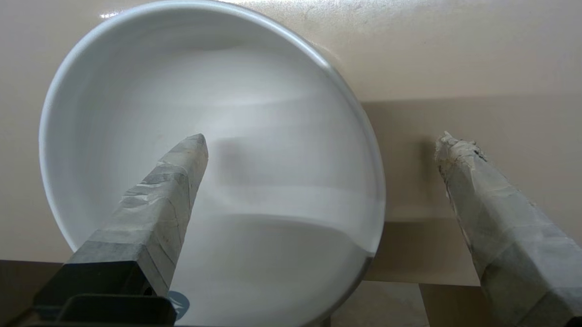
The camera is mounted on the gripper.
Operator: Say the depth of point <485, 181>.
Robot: Maybe 0.090 meters.
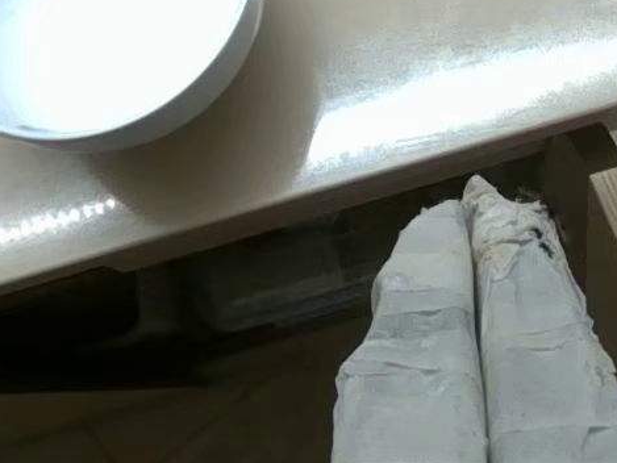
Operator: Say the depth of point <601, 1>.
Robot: Maybe 0.295 meters.
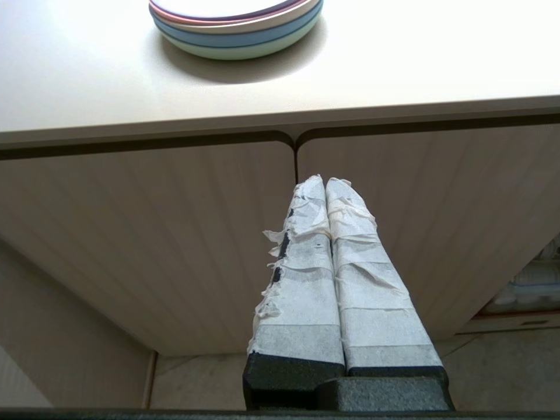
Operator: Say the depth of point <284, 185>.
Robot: Maybe 0.467 meters.
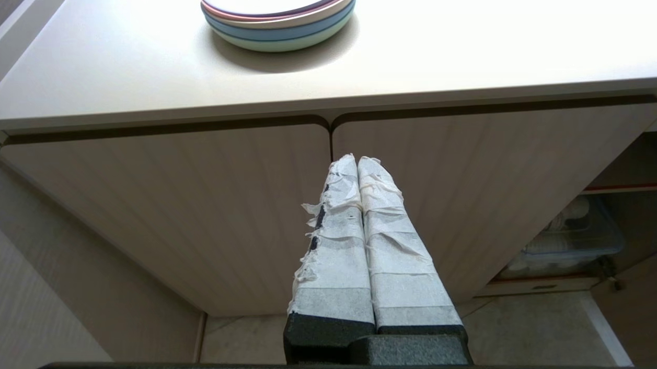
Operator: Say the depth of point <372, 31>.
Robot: Maybe 0.451 meters.
